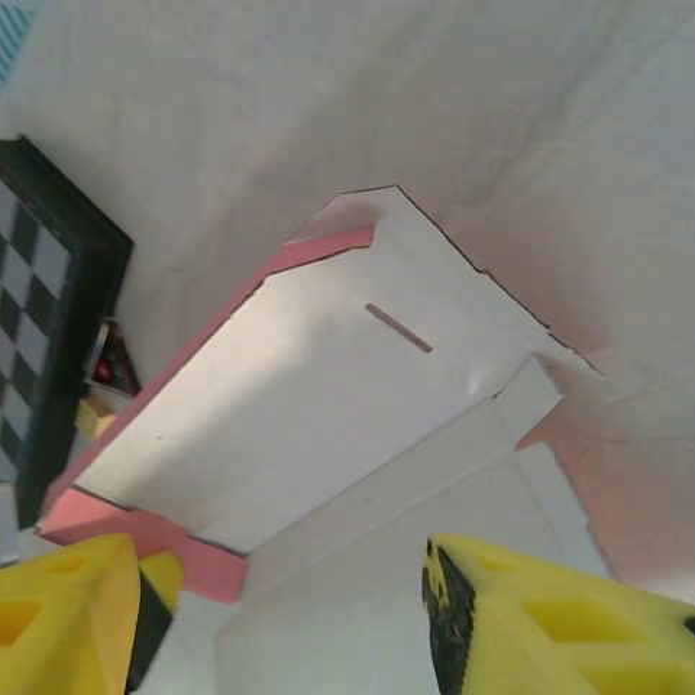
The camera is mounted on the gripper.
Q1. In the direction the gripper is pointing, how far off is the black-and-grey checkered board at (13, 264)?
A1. about 37.6cm

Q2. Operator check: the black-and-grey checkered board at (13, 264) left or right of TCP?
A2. left

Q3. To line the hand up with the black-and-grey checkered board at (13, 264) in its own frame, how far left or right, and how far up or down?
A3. left by 21.2cm and down by 6.9cm

